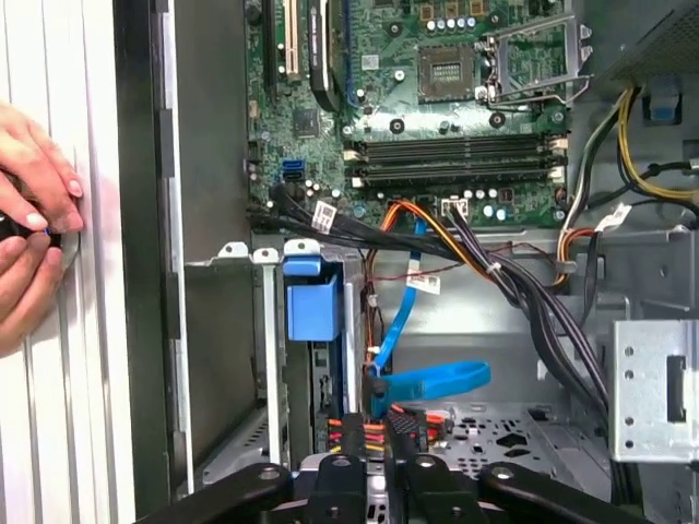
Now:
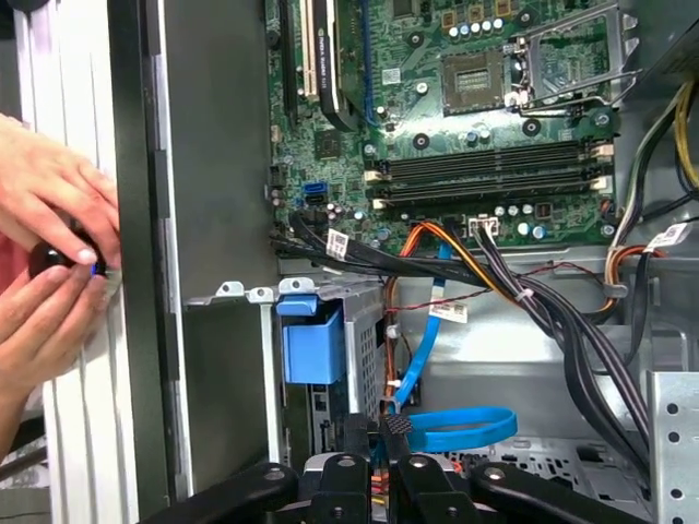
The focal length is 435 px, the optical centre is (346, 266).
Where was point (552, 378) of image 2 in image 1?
[506, 348]
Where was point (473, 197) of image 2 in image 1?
[444, 180]
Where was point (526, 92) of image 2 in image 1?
[494, 87]
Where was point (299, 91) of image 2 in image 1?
[280, 68]
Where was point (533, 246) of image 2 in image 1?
[495, 227]
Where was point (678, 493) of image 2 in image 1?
[631, 421]
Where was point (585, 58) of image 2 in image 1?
[545, 61]
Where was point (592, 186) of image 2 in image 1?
[550, 174]
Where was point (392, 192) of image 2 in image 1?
[369, 172]
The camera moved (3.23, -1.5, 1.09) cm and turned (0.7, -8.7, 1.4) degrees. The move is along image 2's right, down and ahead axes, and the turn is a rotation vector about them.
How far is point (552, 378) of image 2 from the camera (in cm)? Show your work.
In image 1: (506, 348)
Lens distortion: small
Without the rotation = (506, 348) rotated by (-0.7, 8.7, -1.4) degrees = (589, 355)
Disparity in x = 589 - 552 = 37 px
Pixels from centre = 589 - 346 = 243 px
Depth = (focal length * move right - pixels from centre * move ahead) / disparity = (435 * 3.23 - 243 * 1.09) / 37 = (1405.05 - 264.87) / 37 = 1140.18 / 37 = 30.8 cm
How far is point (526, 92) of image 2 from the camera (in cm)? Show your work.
In image 1: (494, 87)
Lens distortion: small
Without the rotation = (494, 87) rotated by (-0.7, 8.7, -1.4) degrees = (567, 77)
Disparity in x = 567 - 526 = 41 px
Pixels from centre = 567 - 346 = 221 px
Depth = (focal length * move right - pixels from centre * move ahead) / disparity = (435 * 3.23 - 221 * 1.09) / 41 = (1405.05 - 240.89) / 41 = 1164.16 / 41 = 28.4 cm
